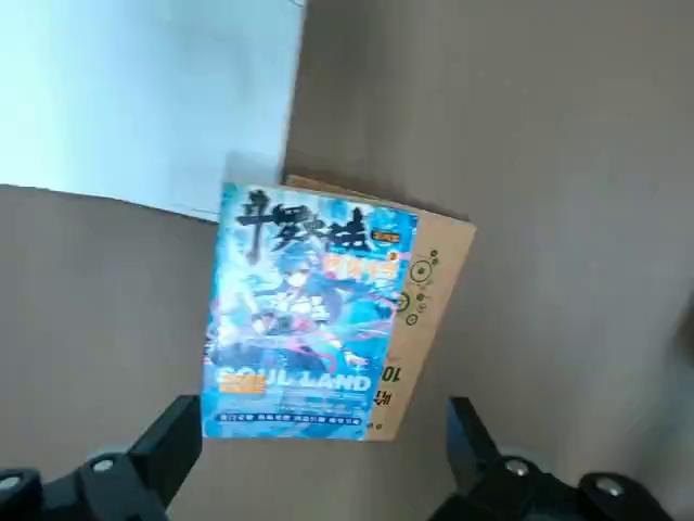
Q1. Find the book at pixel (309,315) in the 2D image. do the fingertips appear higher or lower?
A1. Lower

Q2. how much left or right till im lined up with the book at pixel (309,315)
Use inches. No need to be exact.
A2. 1 in left

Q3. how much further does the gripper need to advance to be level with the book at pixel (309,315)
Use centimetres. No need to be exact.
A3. Roughly 17 cm

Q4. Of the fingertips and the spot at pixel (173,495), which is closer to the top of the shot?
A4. The fingertips

